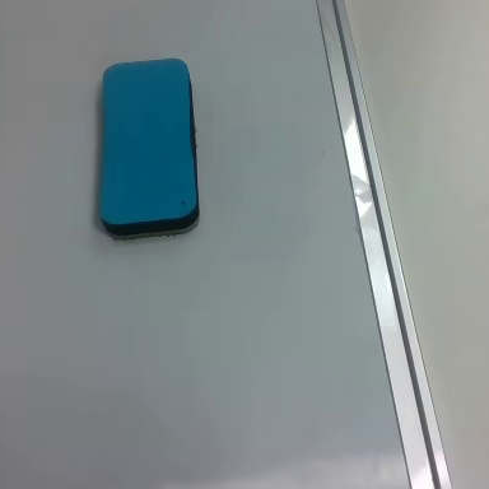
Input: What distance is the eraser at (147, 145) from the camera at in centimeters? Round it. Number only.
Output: 43
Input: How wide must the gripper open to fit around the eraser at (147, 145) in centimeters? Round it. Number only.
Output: 5
